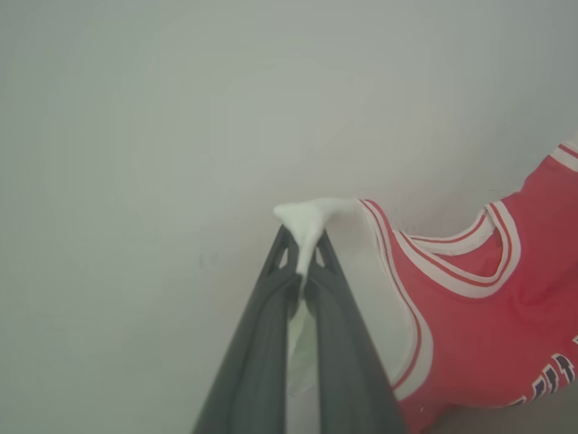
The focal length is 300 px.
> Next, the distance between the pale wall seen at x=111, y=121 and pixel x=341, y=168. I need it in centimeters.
about 21.4cm
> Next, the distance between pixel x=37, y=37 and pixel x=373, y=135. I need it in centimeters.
about 29.4cm
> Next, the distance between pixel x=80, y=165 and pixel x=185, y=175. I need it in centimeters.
about 8.3cm
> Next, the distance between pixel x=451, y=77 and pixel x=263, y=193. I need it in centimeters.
about 24.2cm
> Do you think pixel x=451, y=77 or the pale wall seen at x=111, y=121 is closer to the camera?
the pale wall seen at x=111, y=121
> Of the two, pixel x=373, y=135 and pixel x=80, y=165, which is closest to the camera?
pixel x=80, y=165
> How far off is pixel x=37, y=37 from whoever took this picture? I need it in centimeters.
about 21.5cm
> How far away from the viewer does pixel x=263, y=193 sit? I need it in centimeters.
about 30.3cm
